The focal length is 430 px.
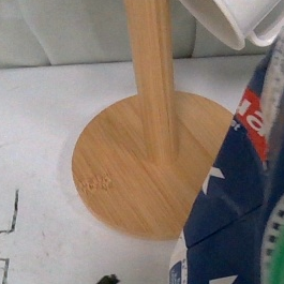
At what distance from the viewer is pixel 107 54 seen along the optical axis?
369mm

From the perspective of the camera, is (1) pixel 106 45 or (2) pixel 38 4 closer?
(2) pixel 38 4

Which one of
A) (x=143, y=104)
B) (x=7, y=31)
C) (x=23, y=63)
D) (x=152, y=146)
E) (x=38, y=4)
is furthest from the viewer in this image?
(x=23, y=63)

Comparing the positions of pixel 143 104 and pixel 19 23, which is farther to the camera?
pixel 19 23

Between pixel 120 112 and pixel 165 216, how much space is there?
0.096m

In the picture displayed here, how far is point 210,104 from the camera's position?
32.4 cm

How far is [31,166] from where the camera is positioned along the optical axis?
320 millimetres

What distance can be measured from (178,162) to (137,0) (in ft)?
0.407

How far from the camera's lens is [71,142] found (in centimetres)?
33.2

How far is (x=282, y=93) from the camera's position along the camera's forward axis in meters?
0.066

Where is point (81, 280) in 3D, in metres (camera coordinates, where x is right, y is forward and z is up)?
(-0.037, 0.258, -0.084)

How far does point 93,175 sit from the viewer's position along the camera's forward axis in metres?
0.292

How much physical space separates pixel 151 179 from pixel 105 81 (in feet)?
0.389

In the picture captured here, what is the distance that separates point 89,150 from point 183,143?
66mm

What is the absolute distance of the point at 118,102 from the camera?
0.333 metres

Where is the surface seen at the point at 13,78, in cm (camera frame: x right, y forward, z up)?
(-10.9, 38.2, 5.3)

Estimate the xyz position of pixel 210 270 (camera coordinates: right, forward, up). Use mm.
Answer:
(21, 129, -40)

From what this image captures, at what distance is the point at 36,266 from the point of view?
267 mm

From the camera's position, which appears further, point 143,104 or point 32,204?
point 32,204

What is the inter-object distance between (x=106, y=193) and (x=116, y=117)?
66 mm

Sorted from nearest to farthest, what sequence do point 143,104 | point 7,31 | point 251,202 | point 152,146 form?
point 251,202 → point 143,104 → point 152,146 → point 7,31

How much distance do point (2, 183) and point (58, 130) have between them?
0.059m

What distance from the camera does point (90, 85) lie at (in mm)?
369
